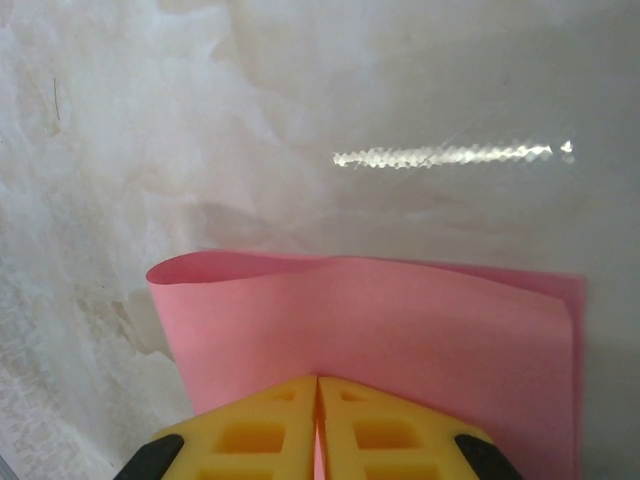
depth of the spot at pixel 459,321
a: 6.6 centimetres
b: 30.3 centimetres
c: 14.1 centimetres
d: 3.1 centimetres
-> a
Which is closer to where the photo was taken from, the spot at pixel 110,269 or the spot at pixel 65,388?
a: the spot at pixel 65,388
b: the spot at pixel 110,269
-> b
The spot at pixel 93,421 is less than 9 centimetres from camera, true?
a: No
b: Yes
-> a
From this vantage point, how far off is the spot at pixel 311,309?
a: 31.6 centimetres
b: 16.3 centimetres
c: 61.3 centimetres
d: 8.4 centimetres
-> d
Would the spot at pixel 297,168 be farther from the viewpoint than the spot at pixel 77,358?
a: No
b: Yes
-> a
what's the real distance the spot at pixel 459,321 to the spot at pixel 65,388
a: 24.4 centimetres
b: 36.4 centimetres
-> a
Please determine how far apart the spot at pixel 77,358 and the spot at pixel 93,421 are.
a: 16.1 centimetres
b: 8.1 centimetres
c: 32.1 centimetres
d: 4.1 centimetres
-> d
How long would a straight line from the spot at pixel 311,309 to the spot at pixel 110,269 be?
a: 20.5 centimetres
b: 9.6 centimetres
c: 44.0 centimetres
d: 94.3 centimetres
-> b
